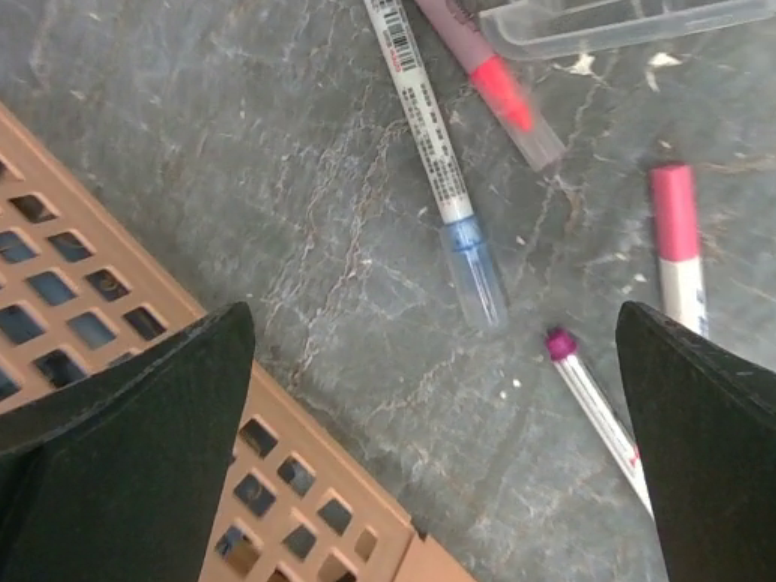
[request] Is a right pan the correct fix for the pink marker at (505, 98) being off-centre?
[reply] Yes
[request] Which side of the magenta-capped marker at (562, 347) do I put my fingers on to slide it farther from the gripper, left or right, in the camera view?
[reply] Left
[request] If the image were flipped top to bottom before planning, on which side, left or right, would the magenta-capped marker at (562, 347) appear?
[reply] Right
